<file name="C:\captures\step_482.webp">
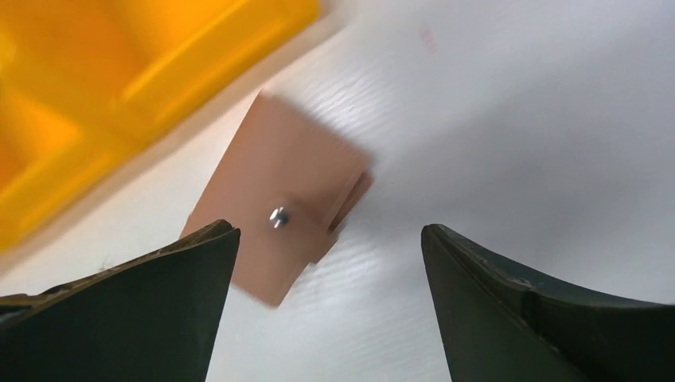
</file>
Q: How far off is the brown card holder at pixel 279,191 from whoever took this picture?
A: 19.8 centimeters
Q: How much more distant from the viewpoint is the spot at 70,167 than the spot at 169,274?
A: 10.1 centimeters
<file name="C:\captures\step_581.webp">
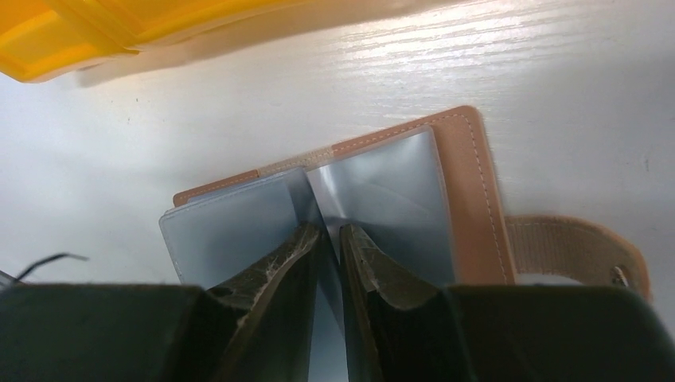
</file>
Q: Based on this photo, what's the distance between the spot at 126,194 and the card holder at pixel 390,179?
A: 20.1 centimeters
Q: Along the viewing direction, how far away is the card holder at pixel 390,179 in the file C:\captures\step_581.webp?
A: 13.6 centimeters
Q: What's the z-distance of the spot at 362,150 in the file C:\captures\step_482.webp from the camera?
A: 19.7 centimeters
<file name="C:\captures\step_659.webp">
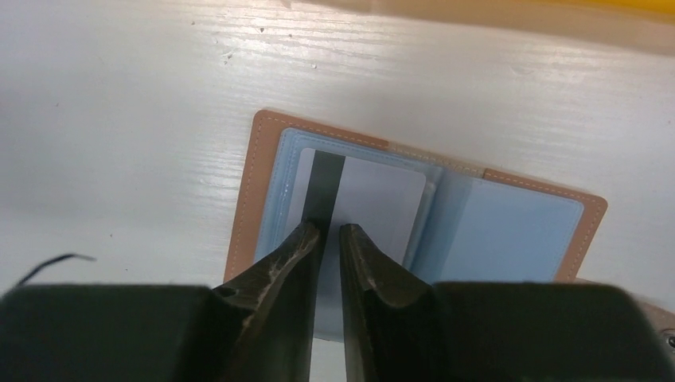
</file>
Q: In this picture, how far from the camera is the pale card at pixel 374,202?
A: 15.5 centimeters
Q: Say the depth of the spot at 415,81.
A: 14.4 centimeters
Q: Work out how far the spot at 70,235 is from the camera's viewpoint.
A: 16.7 centimeters
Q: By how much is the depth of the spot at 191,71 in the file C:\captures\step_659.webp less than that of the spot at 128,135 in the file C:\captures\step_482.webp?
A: 3.8 centimeters
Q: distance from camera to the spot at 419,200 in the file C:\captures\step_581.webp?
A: 13.2 centimeters
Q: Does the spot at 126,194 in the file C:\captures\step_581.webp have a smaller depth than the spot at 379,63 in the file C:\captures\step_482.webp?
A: No
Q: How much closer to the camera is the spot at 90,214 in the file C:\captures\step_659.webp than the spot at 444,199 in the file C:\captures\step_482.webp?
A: 2.9 centimeters
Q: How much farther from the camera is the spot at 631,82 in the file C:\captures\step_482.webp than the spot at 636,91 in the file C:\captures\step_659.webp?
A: 2.4 centimeters
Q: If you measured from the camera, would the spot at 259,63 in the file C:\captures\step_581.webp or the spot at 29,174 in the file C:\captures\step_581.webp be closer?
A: The spot at 259,63 in the file C:\captures\step_581.webp
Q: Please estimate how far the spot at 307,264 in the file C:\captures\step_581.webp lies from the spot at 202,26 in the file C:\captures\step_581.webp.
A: 9.8 centimeters
